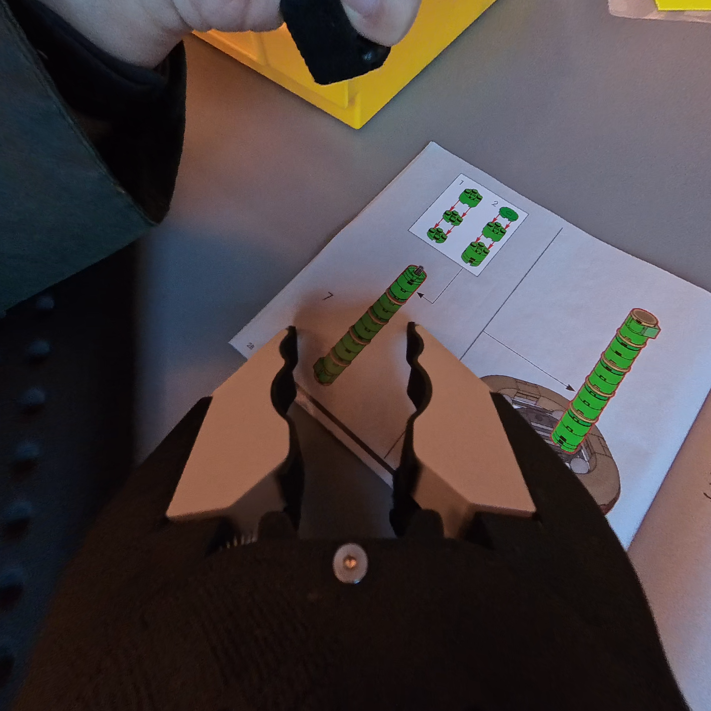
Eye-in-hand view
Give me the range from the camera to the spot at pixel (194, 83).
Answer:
0.211 m or so.
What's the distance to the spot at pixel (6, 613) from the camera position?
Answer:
Around 0.104 m.
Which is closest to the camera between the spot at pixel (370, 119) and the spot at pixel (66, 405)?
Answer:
The nearer one is the spot at pixel (66, 405).
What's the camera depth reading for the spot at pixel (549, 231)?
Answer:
Close to 0.170 m.
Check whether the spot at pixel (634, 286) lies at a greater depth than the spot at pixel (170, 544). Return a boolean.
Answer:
true
